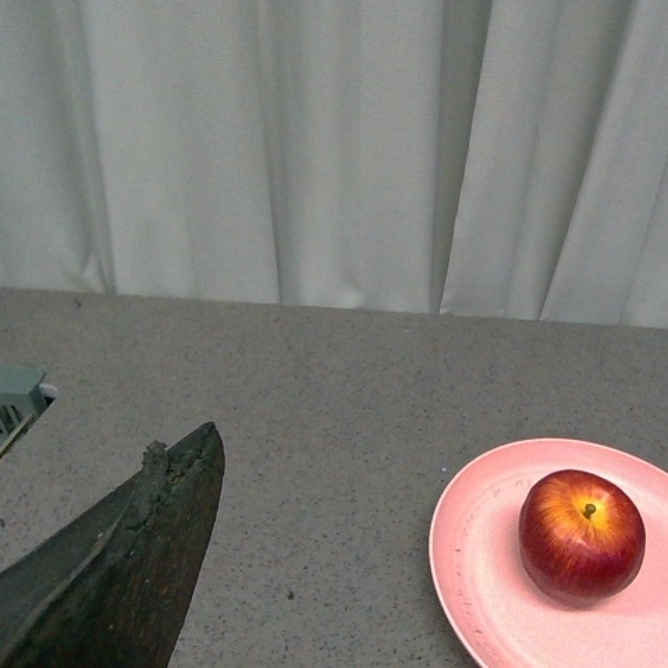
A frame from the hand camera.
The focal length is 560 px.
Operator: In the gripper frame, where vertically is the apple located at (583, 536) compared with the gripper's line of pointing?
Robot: 8.0 inches down
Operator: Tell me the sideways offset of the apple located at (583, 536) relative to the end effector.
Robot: 4.1 inches right
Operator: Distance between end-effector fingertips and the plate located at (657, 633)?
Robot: 13.5 inches
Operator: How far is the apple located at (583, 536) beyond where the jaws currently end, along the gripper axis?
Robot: 6.1 inches
